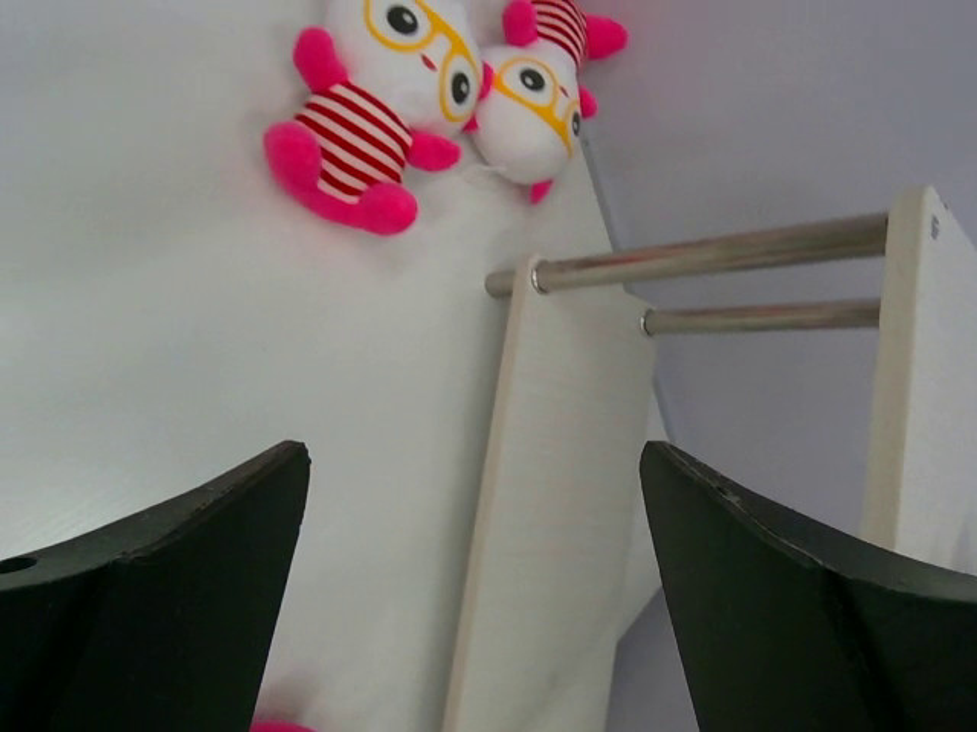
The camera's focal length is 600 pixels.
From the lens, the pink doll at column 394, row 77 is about 41.2 cm away.
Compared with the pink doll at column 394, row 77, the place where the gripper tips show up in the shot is lower.
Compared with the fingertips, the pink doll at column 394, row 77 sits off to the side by 6.0 cm left.
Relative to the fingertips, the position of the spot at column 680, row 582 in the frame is lower.
